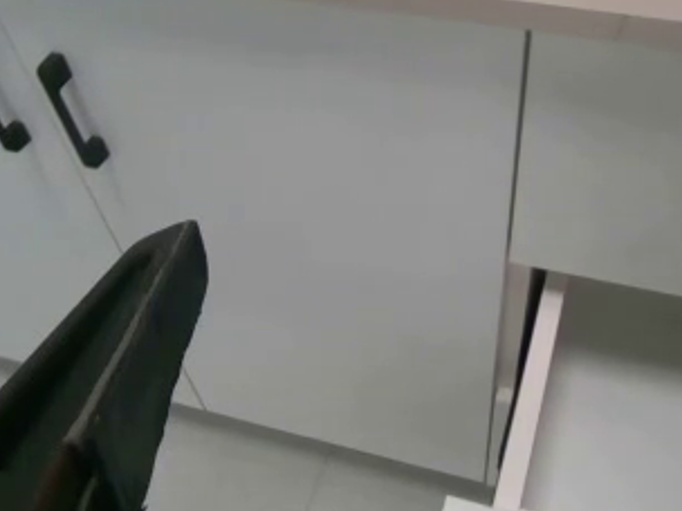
Work out which of the surface at <503, 377> and the surface at <422, 209> is closer to the camera.
surface at <422, 209>
Looking at this photo, is the surface at <214, 413> farther from the camera than the surface at <452, 72>?
Yes.
The surface at <214, 413> from the surface at <452, 72>, distance in m?
0.666
ok so the surface at <61, 236> and the surface at <420, 140>, which one is further away from the camera in this shot
surface at <61, 236>
how far is the surface at <61, 236> from the surface at <420, 140> in real life
Give it in m.
0.391
